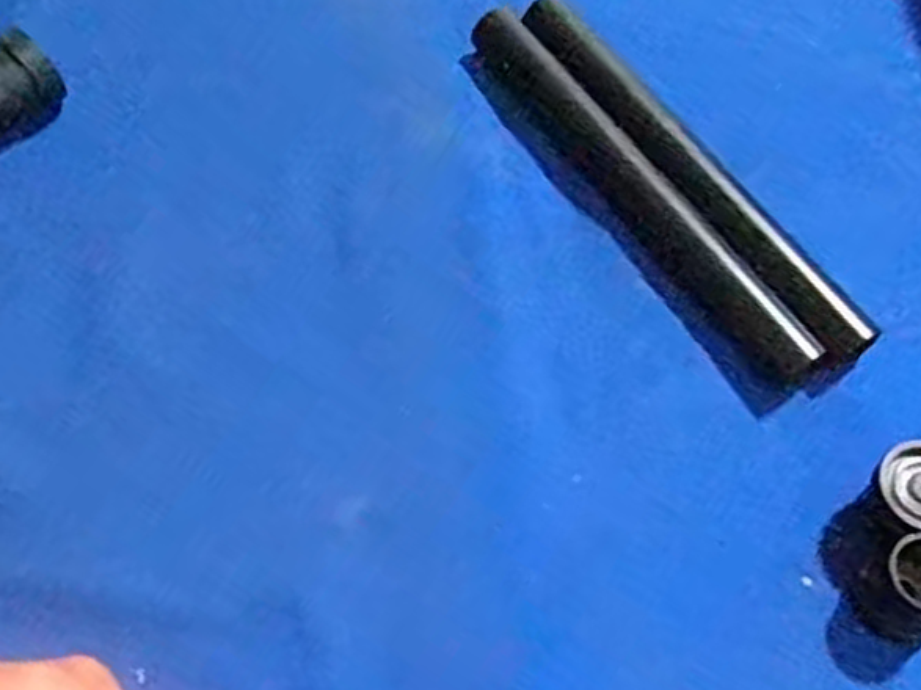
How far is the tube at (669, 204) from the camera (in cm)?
46.7
